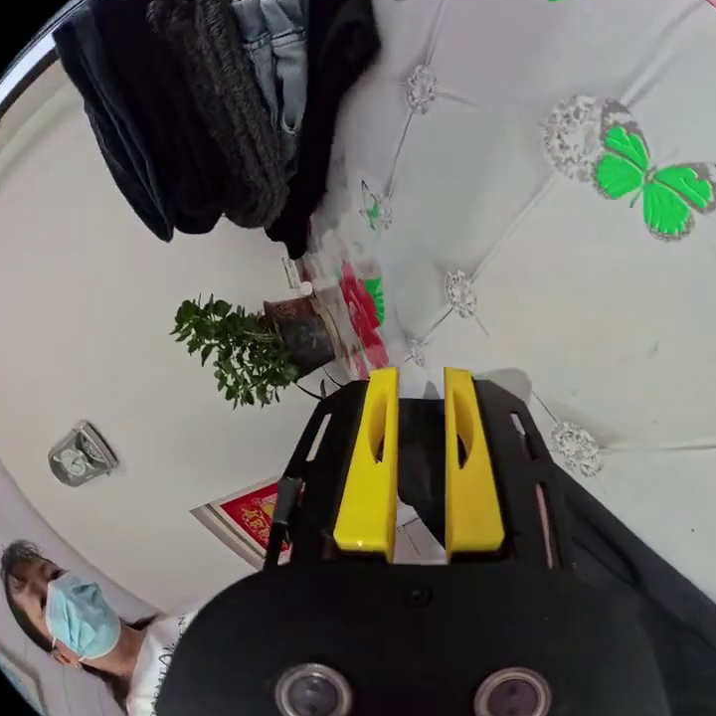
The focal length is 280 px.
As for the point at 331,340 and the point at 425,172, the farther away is the point at 331,340.
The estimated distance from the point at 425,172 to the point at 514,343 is 0.245 m.
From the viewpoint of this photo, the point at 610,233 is 0.134 m away.
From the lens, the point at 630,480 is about 0.161 m away.
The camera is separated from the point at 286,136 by 0.481 m.
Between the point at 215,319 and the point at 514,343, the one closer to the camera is the point at 514,343.
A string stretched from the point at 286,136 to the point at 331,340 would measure 0.951 m.
